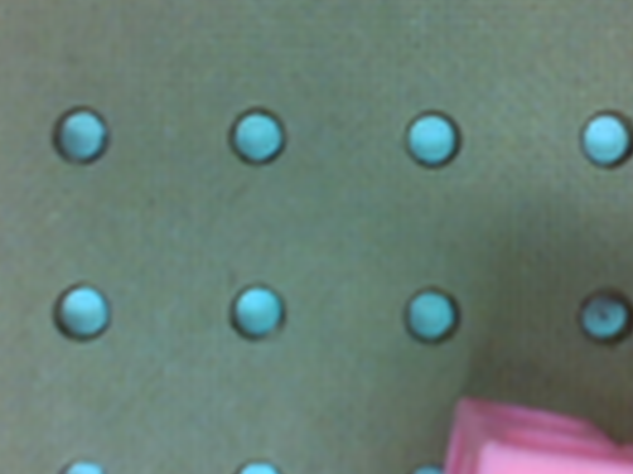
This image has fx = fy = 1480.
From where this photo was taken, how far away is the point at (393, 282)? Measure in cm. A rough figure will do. 21cm
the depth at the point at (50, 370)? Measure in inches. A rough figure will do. 8in
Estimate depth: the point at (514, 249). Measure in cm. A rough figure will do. 21cm
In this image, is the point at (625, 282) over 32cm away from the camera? nope
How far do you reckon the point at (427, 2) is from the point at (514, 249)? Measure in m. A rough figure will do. 0.04m
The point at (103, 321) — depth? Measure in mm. 215mm
